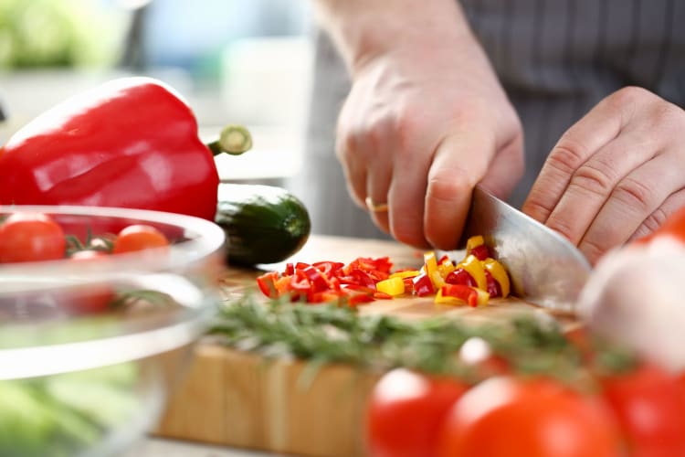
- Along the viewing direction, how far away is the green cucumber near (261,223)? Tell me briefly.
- In camera coordinates, the green cucumber near (261,223) has a depth of 86.2 centimeters.
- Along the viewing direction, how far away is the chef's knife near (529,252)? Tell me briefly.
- In camera coordinates, the chef's knife near (529,252) has a depth of 73.9 centimeters.
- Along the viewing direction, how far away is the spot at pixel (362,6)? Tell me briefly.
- In camera coordinates, the spot at pixel (362,6) has a depth of 102.6 centimeters.
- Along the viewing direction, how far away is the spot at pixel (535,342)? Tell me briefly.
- In camera coordinates, the spot at pixel (535,342) has a depth of 56.1 centimeters.
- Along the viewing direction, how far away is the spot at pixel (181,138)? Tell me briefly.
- In camera coordinates, the spot at pixel (181,138) has a depth of 81.9 centimeters.
